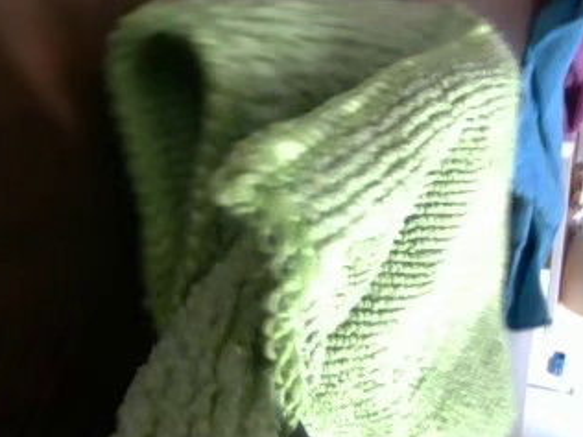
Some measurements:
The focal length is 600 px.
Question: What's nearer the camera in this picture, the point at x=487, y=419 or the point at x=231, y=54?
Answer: point at x=231, y=54

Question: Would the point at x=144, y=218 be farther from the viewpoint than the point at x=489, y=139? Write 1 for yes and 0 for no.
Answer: 0

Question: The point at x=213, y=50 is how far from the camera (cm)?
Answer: 8.1

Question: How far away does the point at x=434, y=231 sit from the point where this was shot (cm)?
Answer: 11.4

